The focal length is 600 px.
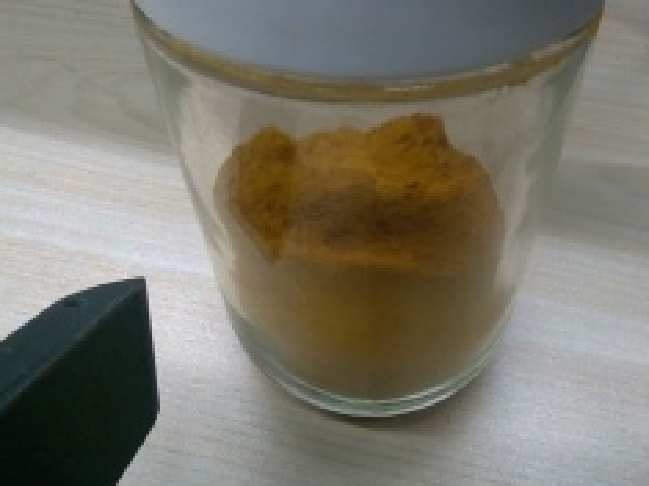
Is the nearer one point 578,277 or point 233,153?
point 233,153

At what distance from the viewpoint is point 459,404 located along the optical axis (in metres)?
0.123

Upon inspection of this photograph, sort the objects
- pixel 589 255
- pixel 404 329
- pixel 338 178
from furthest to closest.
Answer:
pixel 589 255 → pixel 404 329 → pixel 338 178

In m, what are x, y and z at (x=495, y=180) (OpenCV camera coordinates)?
(0.021, -0.008, 0.072)

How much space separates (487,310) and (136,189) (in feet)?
0.367

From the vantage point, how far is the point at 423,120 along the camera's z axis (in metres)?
0.062

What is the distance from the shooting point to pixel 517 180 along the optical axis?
7.4 centimetres

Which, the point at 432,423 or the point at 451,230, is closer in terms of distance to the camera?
the point at 451,230

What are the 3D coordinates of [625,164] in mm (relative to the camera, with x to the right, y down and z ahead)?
(89, -23, 170)

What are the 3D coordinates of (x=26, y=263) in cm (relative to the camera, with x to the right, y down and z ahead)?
(-7.3, 0.5, 15.7)

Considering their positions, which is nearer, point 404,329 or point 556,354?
point 404,329

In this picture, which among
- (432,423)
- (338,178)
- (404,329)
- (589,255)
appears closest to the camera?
(338,178)

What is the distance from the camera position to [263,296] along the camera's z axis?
0.094 m

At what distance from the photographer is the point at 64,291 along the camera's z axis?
0.151m

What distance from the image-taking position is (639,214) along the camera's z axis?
0.511 ft

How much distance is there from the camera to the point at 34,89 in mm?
207

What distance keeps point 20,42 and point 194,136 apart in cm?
18.7

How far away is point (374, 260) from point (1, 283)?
11.3 centimetres

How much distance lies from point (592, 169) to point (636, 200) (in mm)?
16

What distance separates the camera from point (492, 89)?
0.200 feet

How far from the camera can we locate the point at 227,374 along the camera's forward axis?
0.132 meters

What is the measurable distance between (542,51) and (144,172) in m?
0.138

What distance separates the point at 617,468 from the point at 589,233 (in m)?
0.064
